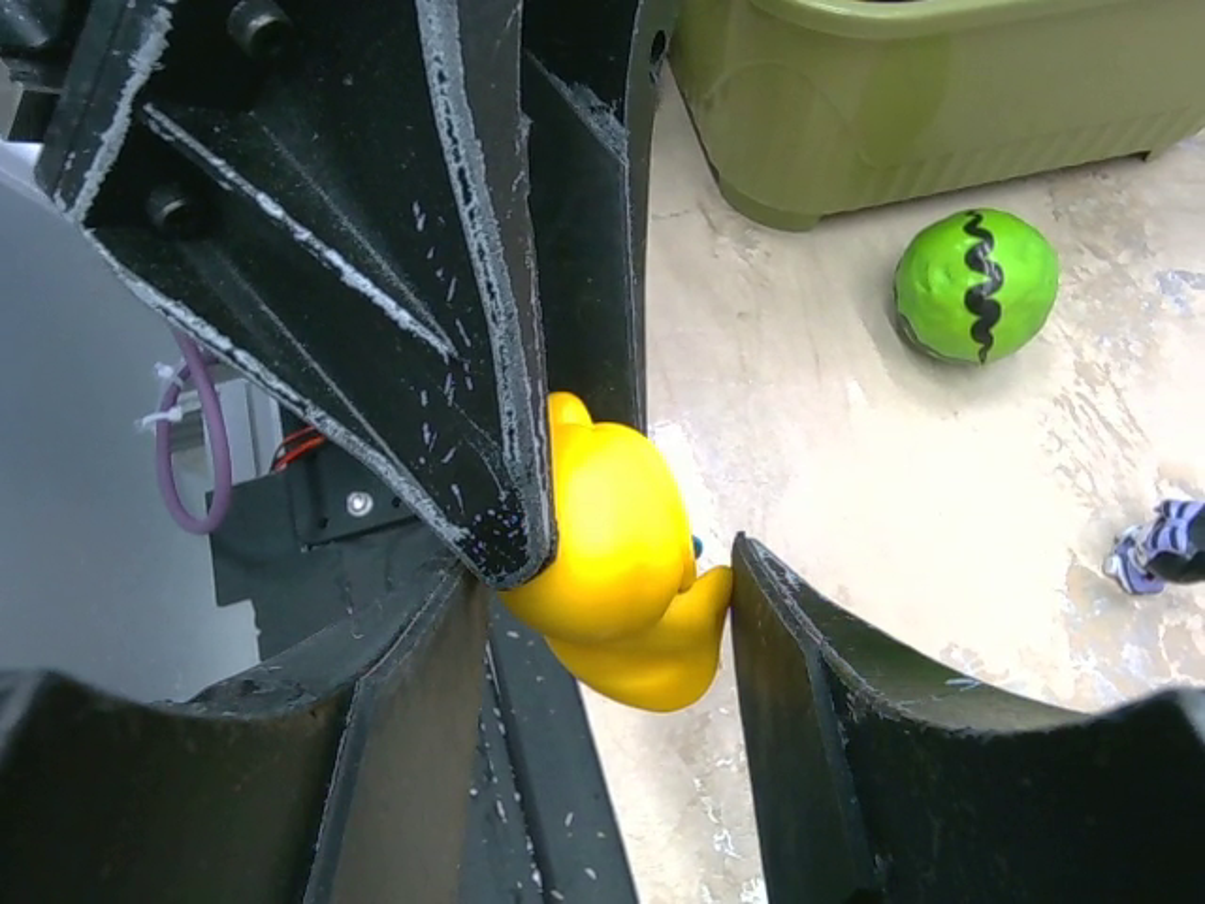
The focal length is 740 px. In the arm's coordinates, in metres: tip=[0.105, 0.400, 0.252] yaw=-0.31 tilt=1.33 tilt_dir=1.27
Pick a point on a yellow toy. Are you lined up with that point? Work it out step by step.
Yellow toy: pixel (622, 607)
Spot straight below the gripper: (624, 711)
Gap right in the image ~ 0.002 m
Gap up in the image ~ -0.017 m (as if seen from straight overhead; perspective puts the point's pixel above the landing spot)
Image right, in the arm's axes = (cos(yaw), sin(yaw)) = (cos(-0.31), sin(-0.31)) = (0.952, -0.305)
Image up, in the arm's axes = (-sin(yaw), cos(yaw)) = (0.305, 0.952)
Move = gap right * image right + gap up * image up = 0.002 * (0.952, -0.305) + (-0.017) * (0.305, 0.952) = (-0.003, -0.017) m
New position = tip + move = (0.105, 0.400) + (-0.003, -0.017) = (0.102, 0.383) m
Length of the move = sqrt((-0.003)**2 + (-0.017)**2) = 0.017 m
Lined up (within 0.02 m)? 0.017 < 0.02, so yes
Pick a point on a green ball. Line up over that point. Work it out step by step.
Green ball: pixel (976, 277)
Spot straight below the gripper: (624, 711)
Gap right in the image ~ 0.178 m
Gap up in the image ~ 0.197 m
Image right, in the arm's axes = (cos(yaw), sin(yaw)) = (cos(-0.31), sin(-0.31)) = (0.952, -0.305)
Image up, in the arm's axes = (-sin(yaw), cos(yaw)) = (0.305, 0.952)
Move = gap right * image right + gap up * image up = 0.178 * (0.952, -0.305) + 0.197 * (0.305, 0.952) = (0.230, 0.133) m
New position = tip + move = (0.105, 0.400) + (0.230, 0.133) = (0.335, 0.533) m
Length of the move = sqrt(0.230**2 + 0.133**2) = 0.266 m
Lined up before moving (within 0.02 m)? 0.266 >= 0.02, so no
